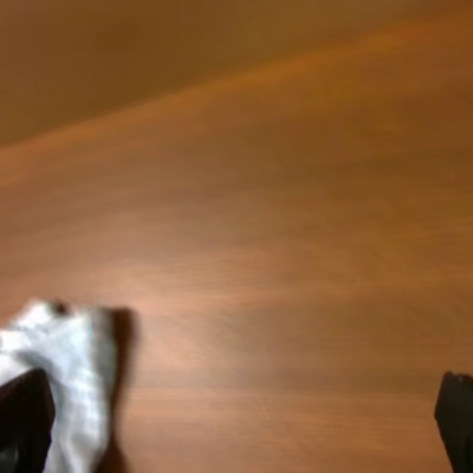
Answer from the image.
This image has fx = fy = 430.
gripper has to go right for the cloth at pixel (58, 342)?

No.

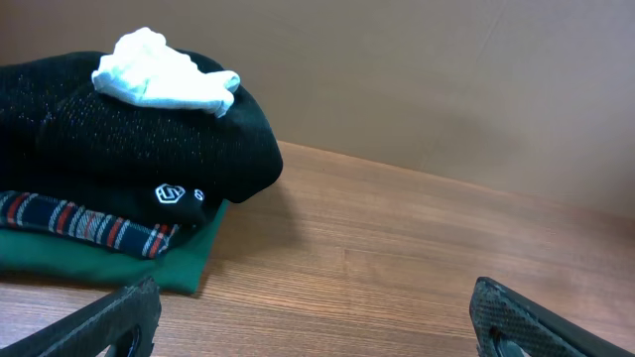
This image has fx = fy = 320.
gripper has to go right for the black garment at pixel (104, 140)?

No.

